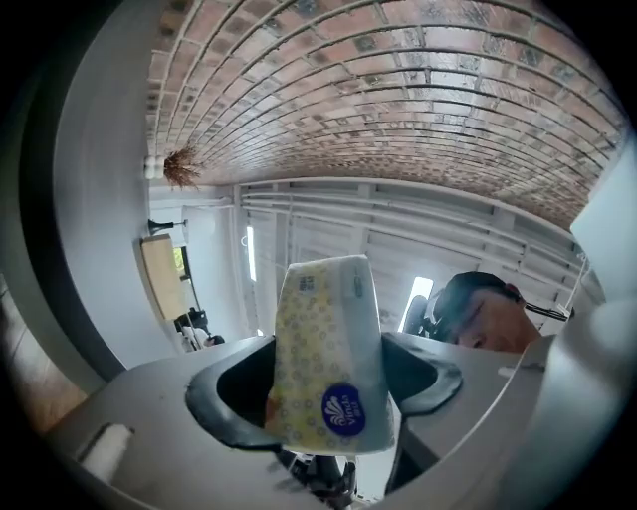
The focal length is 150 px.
- Ranking point (415,269) and the box located at (322,360) by distance from the camera, which comes out farther? Answer in a sentence.
- The more distant is point (415,269).
- Can you estimate how far point (260,171) is from point (285,181) (centimetres)? A rough figure will do. Answer in a sentence.
- It's about 57 cm.
- How far from the camera would you say point (285,181) is (centimetres)? A rough figure will do. Tell me briefly.
- About 206 cm.
- Seen from the camera, which is farther off, point (339,323) or point (436,246)? Tell me briefly.
- Farther: point (436,246)
